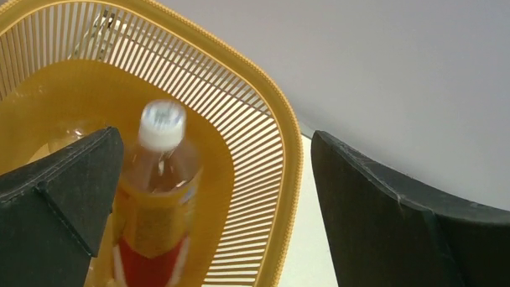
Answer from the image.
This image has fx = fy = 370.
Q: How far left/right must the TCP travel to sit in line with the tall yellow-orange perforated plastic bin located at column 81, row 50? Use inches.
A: left: 5 inches
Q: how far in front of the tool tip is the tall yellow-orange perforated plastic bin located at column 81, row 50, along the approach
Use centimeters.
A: 16 centimeters
